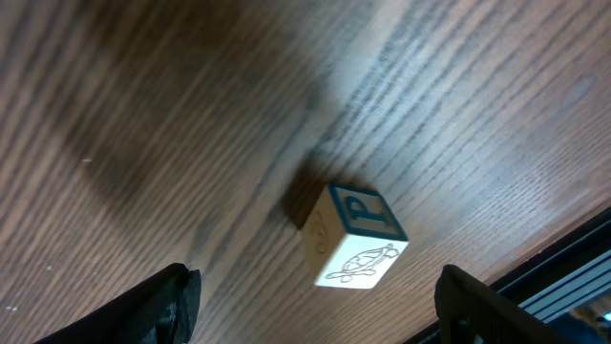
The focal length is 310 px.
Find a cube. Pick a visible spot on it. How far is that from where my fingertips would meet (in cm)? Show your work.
Where the fingertips would meet: at (303, 282), depth ≈ 9.5 cm
Cube: at (353, 234), depth ≈ 10.9 cm
Forward = object depth − fingertip depth = 10.9 − 9.5 = 1.4 cm
Right of the fingertips ≈ 1.7 cm
Down from the fingertips ≈ -1.2 cm
Distance = √(forward² + right² + down²) = √(1.4² + 1.7² + (-1.2)²) = 2.5 cm
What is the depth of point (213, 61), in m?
0.093
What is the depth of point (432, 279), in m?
0.200
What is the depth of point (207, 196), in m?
0.123
